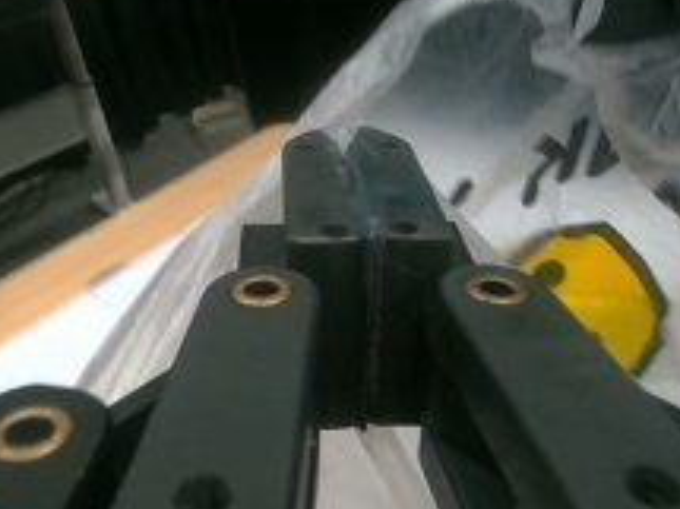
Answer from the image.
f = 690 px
Roughly how much farther back than the point at (381, 330) is the point at (61, 229)?
(A) 69.0 inches
(B) 275.6 inches
(C) 137.9 inches
(D) 34.5 inches
=> A
Which of the point at (371, 251) and the point at (213, 393) is at the greater distance from the camera?
(A) the point at (213, 393)
(B) the point at (371, 251)
=> B
Distance between the point at (381, 330) and the point at (213, 393) please
(A) 1.4 inches
(B) 0.9 inches
=> A
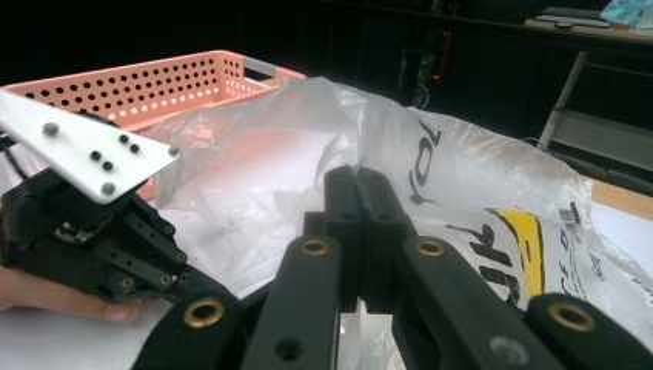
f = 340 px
Roughly how much farther back than the point at (151, 34) is the point at (556, 51)?
(A) 7.4 inches
(B) 3.7 inches
=> A
Which of the point at (117, 236) and the point at (555, 54) is at the greater distance from the camera?
(A) the point at (117, 236)
(B) the point at (555, 54)
=> B
Distance between the point at (646, 174) and the point at (117, 236) please
(A) 72.6 inches
(B) 38.8 inches
=> A
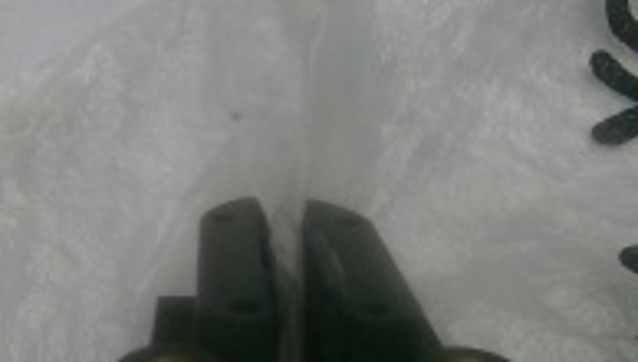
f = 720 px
Roughly how much farther back than the point at (485, 360) is the point at (4, 304)?
(A) 0.7 inches
(B) 1.5 inches
=> B
Which of the point at (330, 334) and the point at (208, 90) is at the greater distance from the camera?
(A) the point at (208, 90)
(B) the point at (330, 334)
=> A
Distance between the point at (208, 90) and the point at (340, 110) please
(A) 0.9 inches
(B) 0.5 inches
=> A
